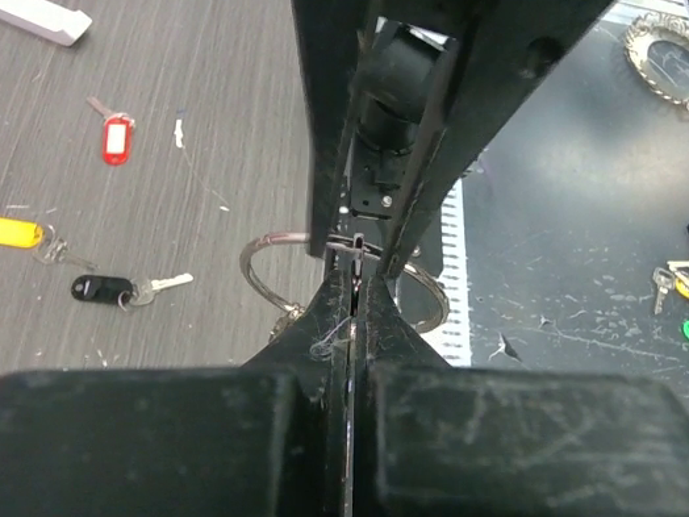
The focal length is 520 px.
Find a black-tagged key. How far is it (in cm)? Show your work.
Position in the image: (99, 288)
Edge pixels: (71, 286), (131, 292)
Apparent size = √((131 - 71)² + (292 - 286)²) = 60 px
Physical size ≈ 4.8 cm
Depth = focal length × physical size / apparent size = 520 × 4.8 / 60 = 41.6 cm
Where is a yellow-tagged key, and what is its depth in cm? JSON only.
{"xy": [8, 232], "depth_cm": 42.0}
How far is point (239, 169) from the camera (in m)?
0.494
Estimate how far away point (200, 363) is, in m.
0.412
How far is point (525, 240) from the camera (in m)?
0.526
